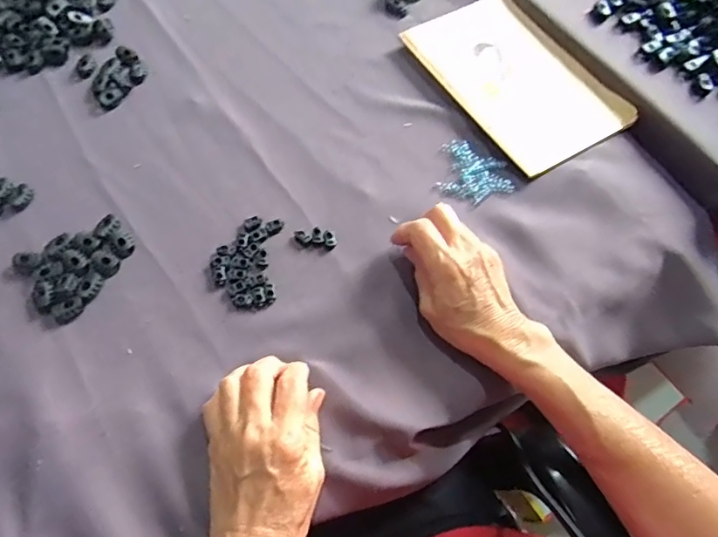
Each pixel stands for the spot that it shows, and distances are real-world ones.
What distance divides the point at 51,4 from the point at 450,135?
0.43 metres

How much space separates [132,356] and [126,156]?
190mm

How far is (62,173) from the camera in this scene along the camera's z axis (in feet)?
1.46

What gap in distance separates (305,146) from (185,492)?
308 millimetres

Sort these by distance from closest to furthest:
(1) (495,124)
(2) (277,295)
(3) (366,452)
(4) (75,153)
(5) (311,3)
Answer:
1. (3) (366,452)
2. (2) (277,295)
3. (4) (75,153)
4. (1) (495,124)
5. (5) (311,3)

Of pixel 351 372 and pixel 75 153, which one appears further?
pixel 75 153

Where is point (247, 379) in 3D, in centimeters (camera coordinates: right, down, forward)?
(-7.4, 7.3, 33.8)

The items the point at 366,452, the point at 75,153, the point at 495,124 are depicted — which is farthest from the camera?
the point at 495,124

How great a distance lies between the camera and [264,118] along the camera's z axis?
49.4 centimetres

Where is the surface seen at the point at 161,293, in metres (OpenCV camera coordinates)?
(-0.157, 0.020, 0.406)

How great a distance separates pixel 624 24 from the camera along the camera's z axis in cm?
56.1

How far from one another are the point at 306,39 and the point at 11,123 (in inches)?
11.74

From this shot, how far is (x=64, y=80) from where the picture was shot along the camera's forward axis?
49.0 centimetres

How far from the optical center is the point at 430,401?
0.39 metres

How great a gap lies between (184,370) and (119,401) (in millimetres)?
47

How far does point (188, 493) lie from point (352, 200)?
0.875 ft

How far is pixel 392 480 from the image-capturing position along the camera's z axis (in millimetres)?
383

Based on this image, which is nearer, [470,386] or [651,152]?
[470,386]

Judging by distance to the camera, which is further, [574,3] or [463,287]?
[574,3]

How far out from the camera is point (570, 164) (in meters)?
0.49

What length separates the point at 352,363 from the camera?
1.279 ft

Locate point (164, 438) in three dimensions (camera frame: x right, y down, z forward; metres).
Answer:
(-0.135, 0.117, 0.354)

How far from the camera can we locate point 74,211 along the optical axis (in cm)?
42.7
